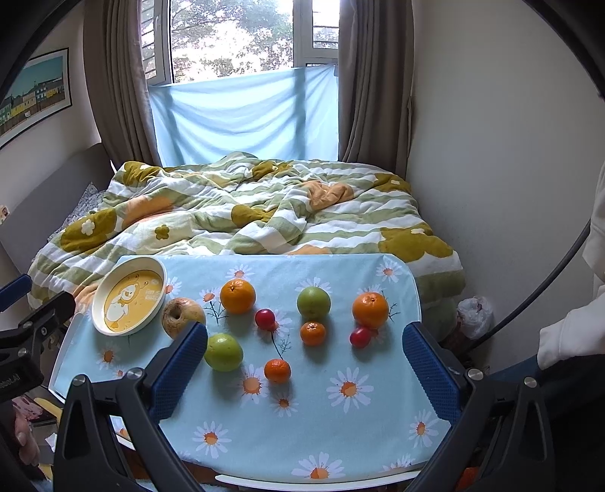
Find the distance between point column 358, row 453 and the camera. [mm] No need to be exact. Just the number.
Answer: 208
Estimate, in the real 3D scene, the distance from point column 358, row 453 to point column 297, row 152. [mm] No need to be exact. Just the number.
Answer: 1603
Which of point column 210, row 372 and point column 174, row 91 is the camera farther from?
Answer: point column 174, row 91
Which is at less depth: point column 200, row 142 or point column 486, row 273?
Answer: point column 486, row 273
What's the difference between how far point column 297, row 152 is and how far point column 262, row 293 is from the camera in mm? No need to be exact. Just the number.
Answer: 1079
